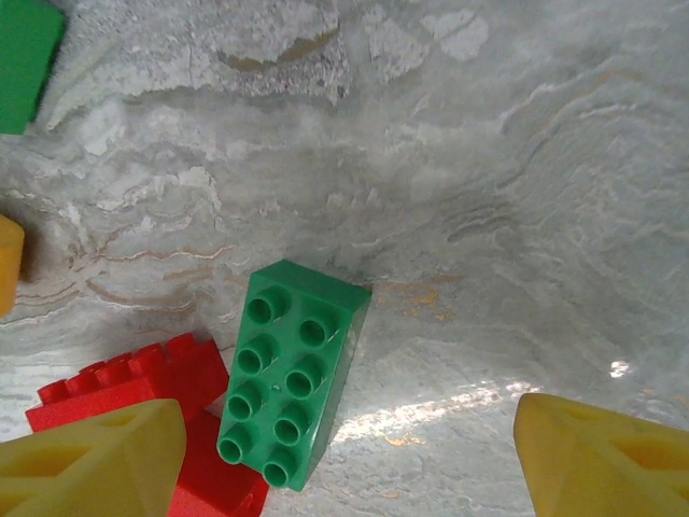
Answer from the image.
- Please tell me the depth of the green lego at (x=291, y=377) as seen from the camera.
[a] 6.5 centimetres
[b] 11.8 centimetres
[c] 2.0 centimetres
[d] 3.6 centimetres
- [b]
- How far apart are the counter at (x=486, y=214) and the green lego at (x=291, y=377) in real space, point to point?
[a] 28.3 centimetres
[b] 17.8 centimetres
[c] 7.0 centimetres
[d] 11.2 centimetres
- [c]
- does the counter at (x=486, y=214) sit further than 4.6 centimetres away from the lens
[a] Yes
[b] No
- [a]
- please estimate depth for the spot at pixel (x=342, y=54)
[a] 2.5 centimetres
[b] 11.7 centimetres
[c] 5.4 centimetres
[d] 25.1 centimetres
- [b]
